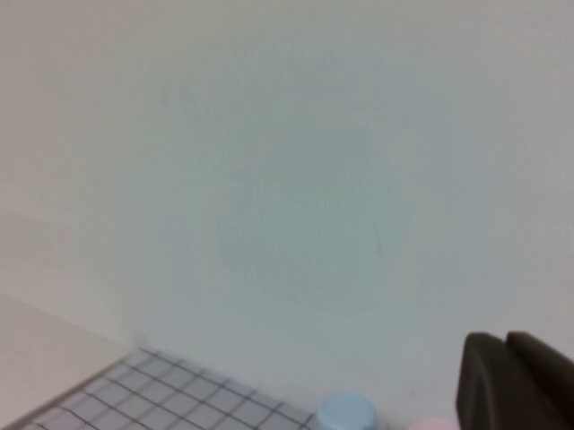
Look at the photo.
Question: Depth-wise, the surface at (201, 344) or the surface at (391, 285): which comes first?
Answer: the surface at (391, 285)

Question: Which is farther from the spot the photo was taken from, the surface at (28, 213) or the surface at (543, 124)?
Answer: the surface at (28, 213)

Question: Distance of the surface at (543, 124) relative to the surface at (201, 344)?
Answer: 19.6 inches

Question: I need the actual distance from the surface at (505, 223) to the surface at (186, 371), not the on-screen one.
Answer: 19.1 inches

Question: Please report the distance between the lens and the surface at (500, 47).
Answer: 16.2 inches

